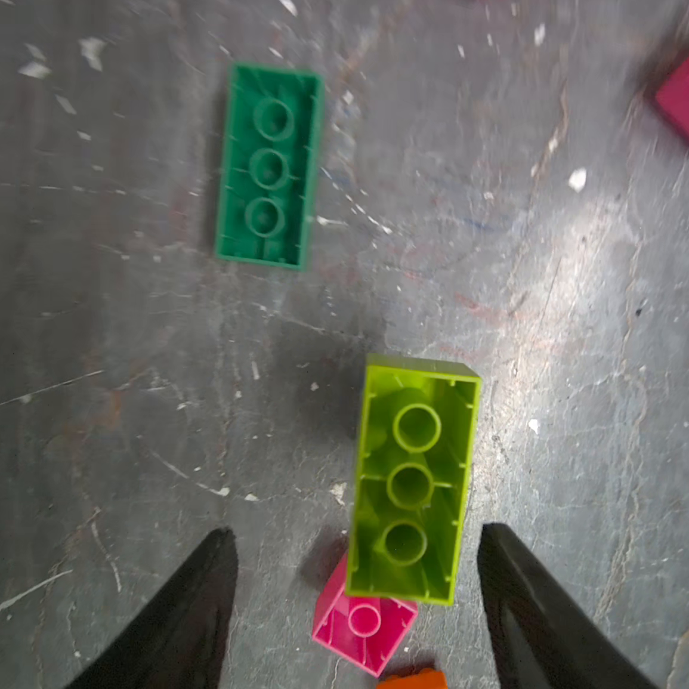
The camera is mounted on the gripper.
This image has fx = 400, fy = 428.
<question>Does the end effector need a leftward or rightward shift to align with the lime-green brick at pixel (411, 482)?</question>
<answer>Right</answer>
<question>how far forward along the gripper's axis is the lime-green brick at pixel (411, 482) relative to the finger tips
In centimeters, please.</question>
<answer>2.3 cm</answer>
<question>How far away along the pointing direction is the pink brick at pixel (365, 620) from the gripper fingertips? In centimeters, please.</question>
<answer>3.1 cm</answer>
